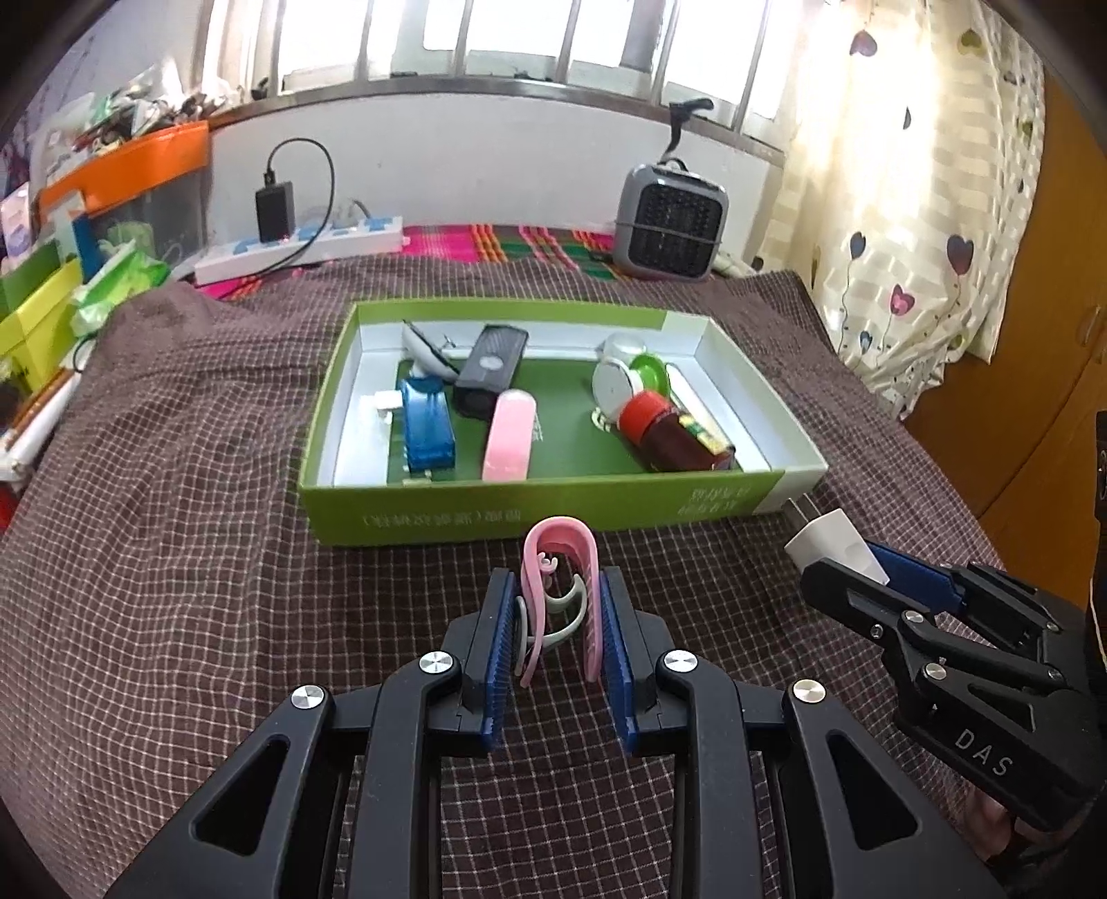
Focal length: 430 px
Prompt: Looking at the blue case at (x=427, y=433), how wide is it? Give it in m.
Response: approximately 0.021 metres

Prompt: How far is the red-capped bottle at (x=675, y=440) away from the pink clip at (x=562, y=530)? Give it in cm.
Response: approximately 8.9 centimetres

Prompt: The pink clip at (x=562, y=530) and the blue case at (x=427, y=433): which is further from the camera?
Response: the blue case

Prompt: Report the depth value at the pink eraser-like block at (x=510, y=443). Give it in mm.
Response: approximately 175 millimetres

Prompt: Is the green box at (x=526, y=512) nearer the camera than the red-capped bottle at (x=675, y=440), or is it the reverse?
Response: the green box

